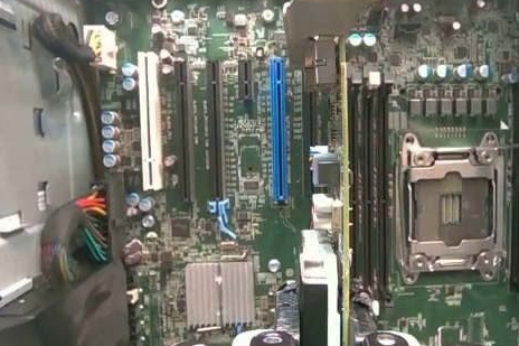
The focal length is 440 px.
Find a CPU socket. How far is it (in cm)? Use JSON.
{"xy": [449, 187], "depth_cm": 29.8}
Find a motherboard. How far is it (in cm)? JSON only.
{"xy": [463, 80], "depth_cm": 29.5}
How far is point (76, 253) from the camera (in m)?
0.233
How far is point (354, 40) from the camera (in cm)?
28.3
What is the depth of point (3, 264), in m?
0.192
